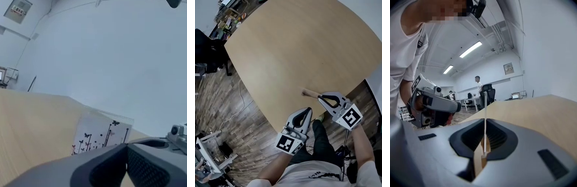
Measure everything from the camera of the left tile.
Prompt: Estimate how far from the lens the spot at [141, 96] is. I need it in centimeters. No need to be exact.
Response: about 70 centimeters

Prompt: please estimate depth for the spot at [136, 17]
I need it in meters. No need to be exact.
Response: about 0.78 meters

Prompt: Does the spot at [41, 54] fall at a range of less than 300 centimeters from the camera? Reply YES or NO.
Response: YES

